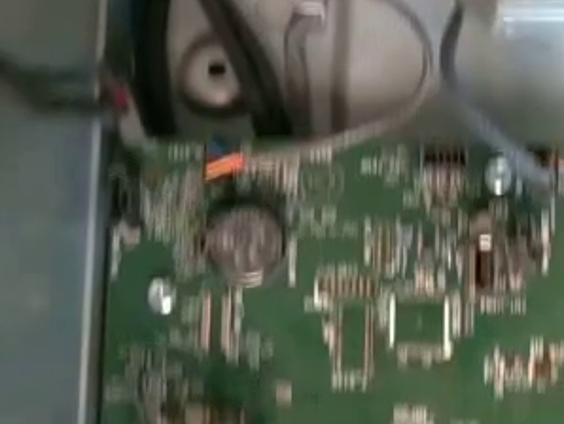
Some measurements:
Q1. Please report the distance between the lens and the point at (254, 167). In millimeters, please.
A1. 216 millimeters.

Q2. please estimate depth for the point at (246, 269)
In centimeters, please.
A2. 20.8 centimeters.

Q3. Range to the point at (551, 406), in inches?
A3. 7.8 inches.

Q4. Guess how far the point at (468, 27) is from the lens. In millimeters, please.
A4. 226 millimeters.

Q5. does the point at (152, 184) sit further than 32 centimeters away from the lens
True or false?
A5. False.

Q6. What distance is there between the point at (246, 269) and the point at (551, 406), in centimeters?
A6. 9.2 centimeters.

